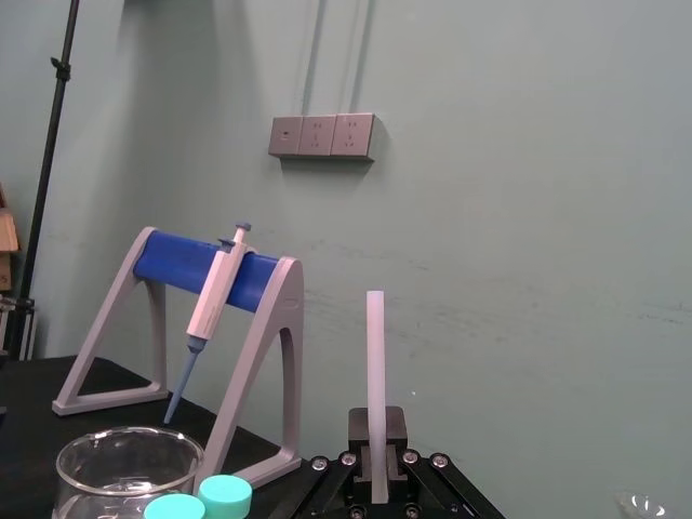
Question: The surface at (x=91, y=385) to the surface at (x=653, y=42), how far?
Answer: The distance is about 1026 mm.

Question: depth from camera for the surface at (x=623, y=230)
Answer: I'd estimate 633 mm.

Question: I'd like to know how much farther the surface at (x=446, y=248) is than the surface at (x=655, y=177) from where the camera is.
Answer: Around 155 mm deeper.

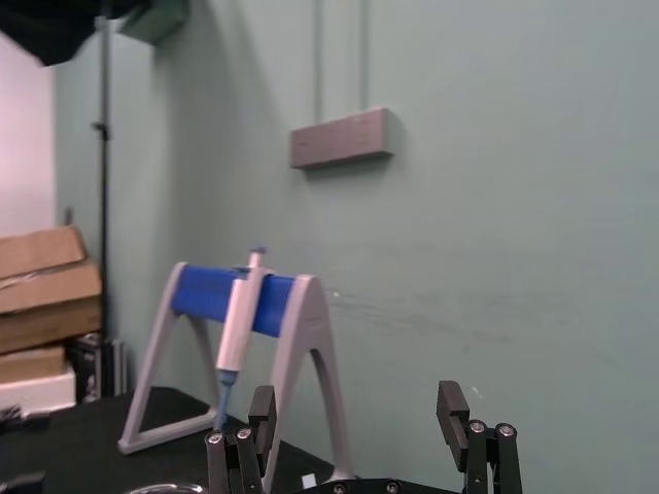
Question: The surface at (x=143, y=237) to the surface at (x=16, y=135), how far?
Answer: The distance is about 1339 mm.

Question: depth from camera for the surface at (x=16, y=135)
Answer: I'd estimate 2199 mm.

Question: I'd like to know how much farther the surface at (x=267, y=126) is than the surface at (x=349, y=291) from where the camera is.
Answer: Around 172 mm deeper.

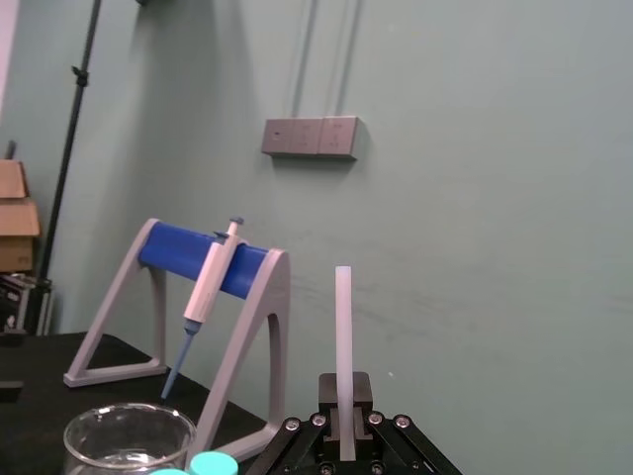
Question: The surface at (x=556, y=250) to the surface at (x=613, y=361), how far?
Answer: The distance is about 184 mm.

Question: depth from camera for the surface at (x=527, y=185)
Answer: I'd estimate 672 mm.

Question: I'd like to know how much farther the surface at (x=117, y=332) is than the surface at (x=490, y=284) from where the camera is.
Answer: Around 629 mm deeper.

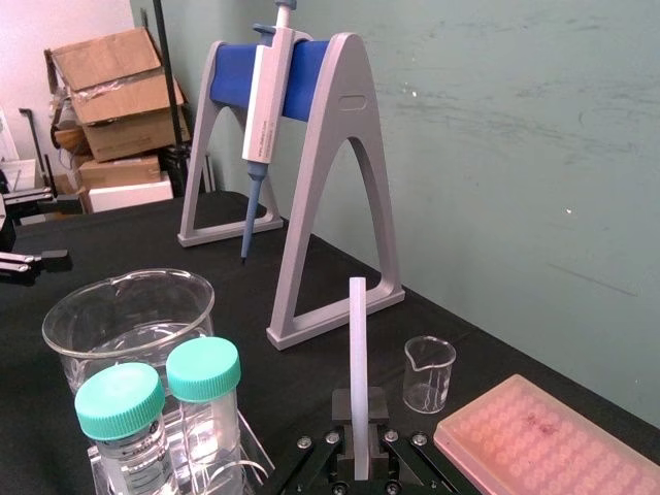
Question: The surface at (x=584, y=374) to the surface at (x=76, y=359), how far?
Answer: The distance is about 667 mm.

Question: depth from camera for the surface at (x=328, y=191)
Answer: I'd estimate 1056 mm.

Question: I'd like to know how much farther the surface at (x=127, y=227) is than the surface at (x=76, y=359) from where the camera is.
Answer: Around 465 mm deeper.

